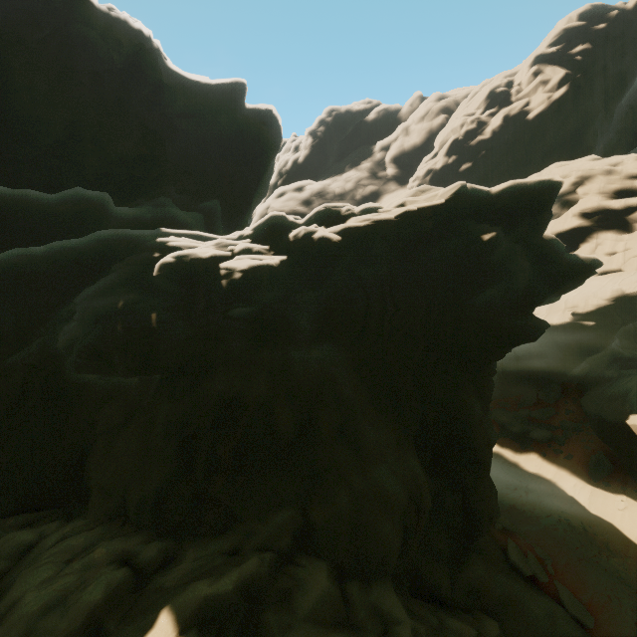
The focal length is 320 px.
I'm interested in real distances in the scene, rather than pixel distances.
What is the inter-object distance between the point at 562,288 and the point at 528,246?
2.58 metres

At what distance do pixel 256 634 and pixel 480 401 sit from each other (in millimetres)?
11067

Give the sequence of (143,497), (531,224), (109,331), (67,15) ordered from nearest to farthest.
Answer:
(143,497) → (109,331) → (531,224) → (67,15)

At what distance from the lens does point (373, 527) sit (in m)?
8.86

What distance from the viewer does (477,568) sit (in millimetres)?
12477

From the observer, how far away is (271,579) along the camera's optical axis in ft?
24.4

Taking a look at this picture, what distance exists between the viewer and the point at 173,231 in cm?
1420

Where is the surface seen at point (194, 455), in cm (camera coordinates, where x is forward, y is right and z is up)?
(926, -360, -398)

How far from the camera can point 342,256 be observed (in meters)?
12.9

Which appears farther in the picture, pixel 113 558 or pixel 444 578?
pixel 444 578

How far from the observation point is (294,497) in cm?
927

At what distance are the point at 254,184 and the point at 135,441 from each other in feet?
129

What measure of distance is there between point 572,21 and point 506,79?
33.7ft

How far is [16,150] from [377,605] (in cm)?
3754

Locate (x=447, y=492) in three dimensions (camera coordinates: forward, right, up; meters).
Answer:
(12.12, 4.91, -6.61)

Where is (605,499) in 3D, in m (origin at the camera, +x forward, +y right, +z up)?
(19.22, 17.33, -10.90)

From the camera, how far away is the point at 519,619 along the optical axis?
1184 centimetres

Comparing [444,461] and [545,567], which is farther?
[545,567]

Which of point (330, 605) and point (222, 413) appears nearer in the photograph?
point (330, 605)

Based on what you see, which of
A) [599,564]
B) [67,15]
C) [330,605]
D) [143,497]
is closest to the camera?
[330,605]

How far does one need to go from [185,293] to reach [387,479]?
30.2 feet

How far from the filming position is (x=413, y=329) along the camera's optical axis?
1382 cm

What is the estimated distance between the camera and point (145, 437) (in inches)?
384
